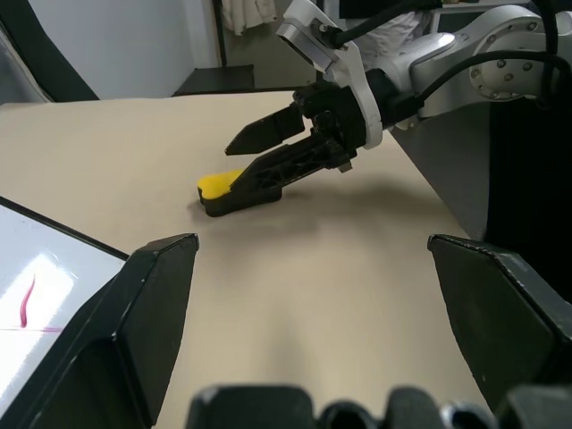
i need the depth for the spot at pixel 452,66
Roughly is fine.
The depth is 24 cm.
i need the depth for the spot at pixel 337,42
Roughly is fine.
The depth is 21 cm.
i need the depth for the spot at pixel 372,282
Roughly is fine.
The depth is 23 cm.
